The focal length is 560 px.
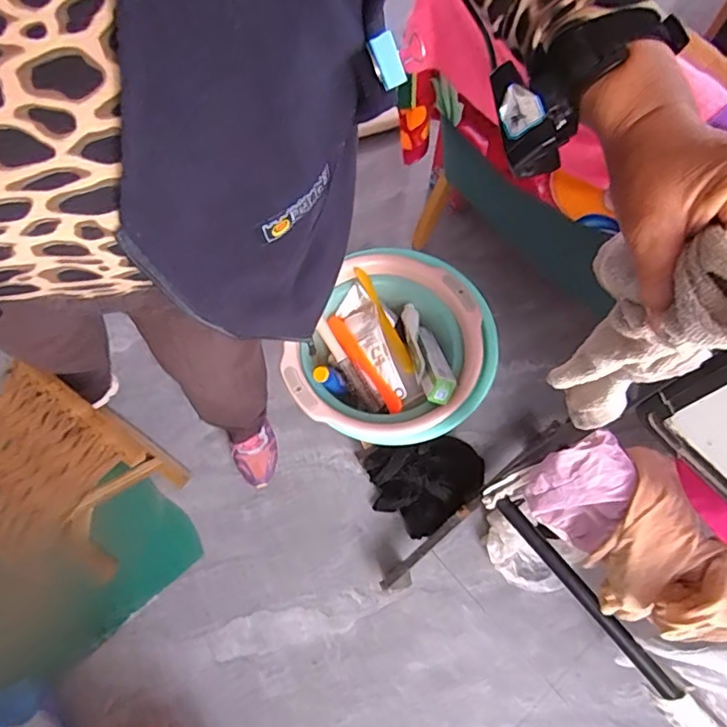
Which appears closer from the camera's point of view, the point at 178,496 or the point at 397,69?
the point at 397,69

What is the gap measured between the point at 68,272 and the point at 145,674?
105.9cm

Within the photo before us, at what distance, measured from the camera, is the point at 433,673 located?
3.538ft

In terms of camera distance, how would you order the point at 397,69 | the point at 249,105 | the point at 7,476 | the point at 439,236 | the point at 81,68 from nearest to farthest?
the point at 81,68, the point at 249,105, the point at 397,69, the point at 7,476, the point at 439,236

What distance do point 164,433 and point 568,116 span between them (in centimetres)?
110.8

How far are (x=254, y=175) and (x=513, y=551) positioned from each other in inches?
40.70

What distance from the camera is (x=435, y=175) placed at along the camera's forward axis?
1.39m

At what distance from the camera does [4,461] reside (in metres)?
0.93

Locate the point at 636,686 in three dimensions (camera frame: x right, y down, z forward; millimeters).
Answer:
(519, 614, 1065)

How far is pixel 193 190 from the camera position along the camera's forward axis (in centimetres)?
25.1

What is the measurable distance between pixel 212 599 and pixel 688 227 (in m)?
1.11

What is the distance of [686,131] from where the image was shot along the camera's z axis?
279 mm

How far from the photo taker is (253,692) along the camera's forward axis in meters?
1.06

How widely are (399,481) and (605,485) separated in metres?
0.62

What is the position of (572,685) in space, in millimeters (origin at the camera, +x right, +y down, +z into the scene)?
(400, 617, 1072)

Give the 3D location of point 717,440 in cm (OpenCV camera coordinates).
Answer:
(24.4, 5.3, 38.6)

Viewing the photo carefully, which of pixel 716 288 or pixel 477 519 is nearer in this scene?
pixel 716 288

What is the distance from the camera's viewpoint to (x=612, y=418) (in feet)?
1.38

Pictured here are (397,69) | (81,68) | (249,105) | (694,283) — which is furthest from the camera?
(397,69)

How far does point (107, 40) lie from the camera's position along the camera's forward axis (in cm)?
19.8

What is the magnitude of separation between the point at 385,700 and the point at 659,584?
733 millimetres

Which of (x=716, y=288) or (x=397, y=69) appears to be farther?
(x=397, y=69)

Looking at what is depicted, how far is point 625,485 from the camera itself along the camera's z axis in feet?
1.78
